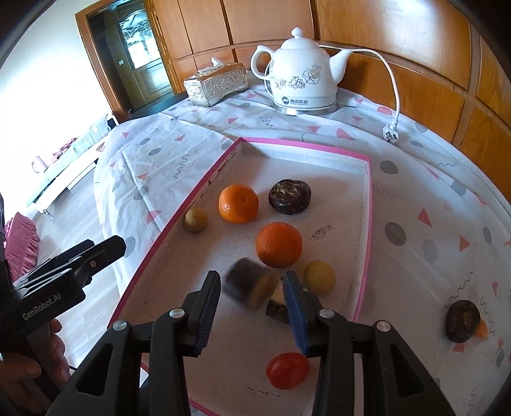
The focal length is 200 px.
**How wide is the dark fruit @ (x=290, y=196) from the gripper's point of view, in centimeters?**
4.4 centimeters

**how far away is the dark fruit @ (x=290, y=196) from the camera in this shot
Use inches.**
7.6 inches

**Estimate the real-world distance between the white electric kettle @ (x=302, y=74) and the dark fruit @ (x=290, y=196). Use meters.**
0.275 meters

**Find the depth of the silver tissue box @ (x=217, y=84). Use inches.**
17.8 inches

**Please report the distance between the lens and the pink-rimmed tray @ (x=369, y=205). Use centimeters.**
16.6 centimeters

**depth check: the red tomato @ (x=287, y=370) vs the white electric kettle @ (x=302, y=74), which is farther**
the white electric kettle

